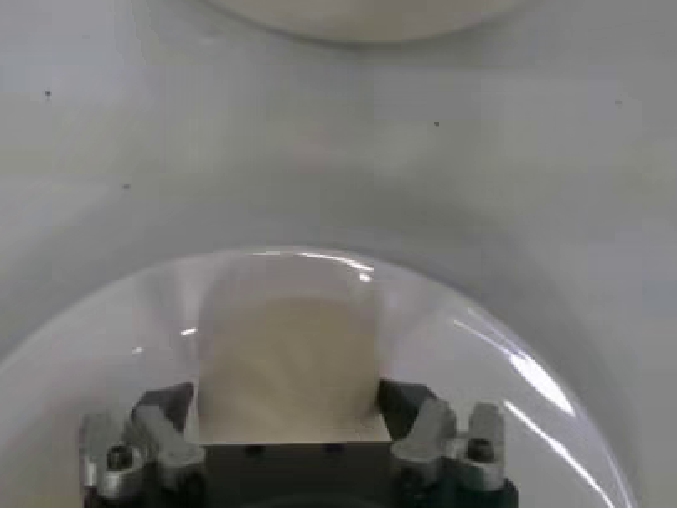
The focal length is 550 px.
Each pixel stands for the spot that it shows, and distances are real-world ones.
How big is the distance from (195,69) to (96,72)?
0.157ft

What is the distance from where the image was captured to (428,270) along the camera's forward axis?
27.2 cm

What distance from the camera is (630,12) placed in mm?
315

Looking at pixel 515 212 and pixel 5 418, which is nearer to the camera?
pixel 5 418

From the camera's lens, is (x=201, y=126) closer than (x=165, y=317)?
No

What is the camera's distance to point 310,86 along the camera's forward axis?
0.908 ft

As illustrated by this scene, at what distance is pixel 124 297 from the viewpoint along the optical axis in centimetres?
22.0

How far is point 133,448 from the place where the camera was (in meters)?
0.145

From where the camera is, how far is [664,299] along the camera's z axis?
29.1cm

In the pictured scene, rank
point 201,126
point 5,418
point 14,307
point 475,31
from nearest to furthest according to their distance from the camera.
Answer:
point 5,418 → point 14,307 → point 201,126 → point 475,31

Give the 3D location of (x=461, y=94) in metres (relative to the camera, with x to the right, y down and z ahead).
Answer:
(0.061, -0.080, 0.290)

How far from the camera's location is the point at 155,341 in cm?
22.6

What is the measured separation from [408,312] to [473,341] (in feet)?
0.103

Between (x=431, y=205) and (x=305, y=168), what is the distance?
0.064 metres

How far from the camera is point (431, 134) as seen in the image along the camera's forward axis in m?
0.284

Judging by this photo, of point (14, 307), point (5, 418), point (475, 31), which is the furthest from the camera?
point (475, 31)

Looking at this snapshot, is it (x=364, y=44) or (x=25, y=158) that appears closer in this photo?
(x=25, y=158)

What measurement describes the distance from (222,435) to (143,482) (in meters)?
0.086

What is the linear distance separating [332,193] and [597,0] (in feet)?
0.585

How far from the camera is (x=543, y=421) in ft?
0.820

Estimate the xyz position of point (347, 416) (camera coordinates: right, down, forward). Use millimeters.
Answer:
(3, 67, 228)

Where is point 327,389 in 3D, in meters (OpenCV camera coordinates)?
(-0.005, 0.056, 0.229)

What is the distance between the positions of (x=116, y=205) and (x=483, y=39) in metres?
0.203
